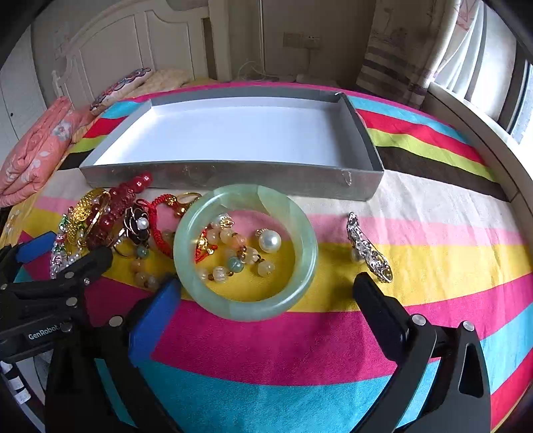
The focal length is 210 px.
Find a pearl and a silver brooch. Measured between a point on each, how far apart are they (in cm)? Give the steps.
Pearl: pixel (269, 239), depth ≈ 12.0 cm
Silver brooch: pixel (365, 251), depth ≈ 11.0 cm
Gap in the image plane ≈ 5.7 cm
Depth gap = 12.0 - 11.0 = 1.0 cm
Distance = sqrt(gap in the image plane^2 + depth gap^2) = sqrt(5.7^2 + 1.0^2) = 5.8 cm
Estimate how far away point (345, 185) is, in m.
0.14
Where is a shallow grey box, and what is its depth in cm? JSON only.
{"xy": [296, 142], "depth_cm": 19.5}
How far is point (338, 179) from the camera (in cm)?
13.5
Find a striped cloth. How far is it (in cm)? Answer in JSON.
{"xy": [309, 369], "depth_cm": 8.5}
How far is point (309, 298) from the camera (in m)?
0.11
